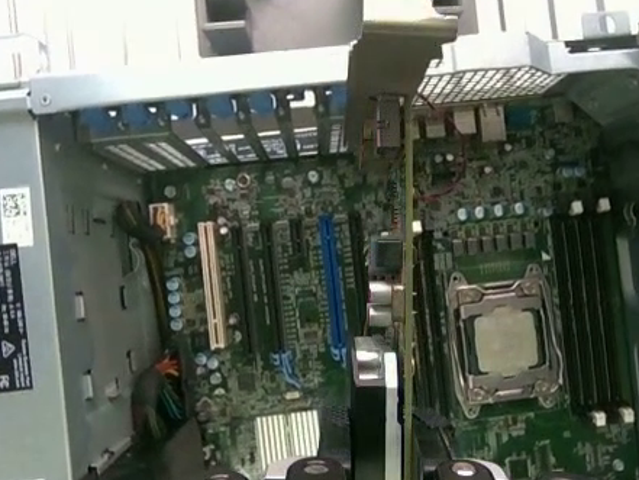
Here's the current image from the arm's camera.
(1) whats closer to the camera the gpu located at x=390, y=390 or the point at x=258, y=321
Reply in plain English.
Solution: Checking the gpu located at x=390, y=390 against the point at x=258, y=321, the one with less depth is the gpu located at x=390, y=390.
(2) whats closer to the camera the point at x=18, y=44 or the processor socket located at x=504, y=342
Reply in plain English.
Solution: Checking the point at x=18, y=44 against the processor socket located at x=504, y=342, the one with less depth is the point at x=18, y=44.
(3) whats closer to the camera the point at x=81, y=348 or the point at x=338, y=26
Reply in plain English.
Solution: Checking the point at x=81, y=348 against the point at x=338, y=26, the one with less depth is the point at x=81, y=348.
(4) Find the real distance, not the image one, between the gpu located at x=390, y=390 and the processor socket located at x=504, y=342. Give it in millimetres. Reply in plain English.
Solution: A string stretched from the gpu located at x=390, y=390 to the processor socket located at x=504, y=342 would measure 288 mm.
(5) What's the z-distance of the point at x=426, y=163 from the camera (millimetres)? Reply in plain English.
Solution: The point at x=426, y=163 has a depth from the camera of 402 mm.
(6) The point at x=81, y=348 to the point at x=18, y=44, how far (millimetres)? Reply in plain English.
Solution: Between the point at x=81, y=348 and the point at x=18, y=44, the distance is 154 mm.
